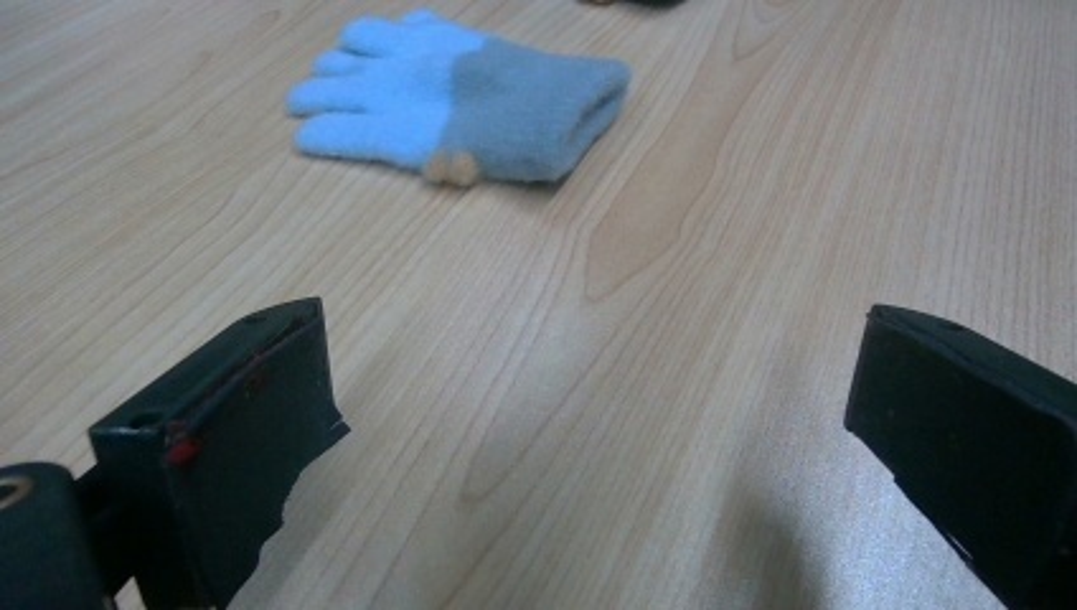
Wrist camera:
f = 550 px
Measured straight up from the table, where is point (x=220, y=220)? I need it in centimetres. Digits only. 0.0
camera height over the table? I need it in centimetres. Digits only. 11.5
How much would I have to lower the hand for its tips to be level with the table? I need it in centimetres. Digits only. 2.0
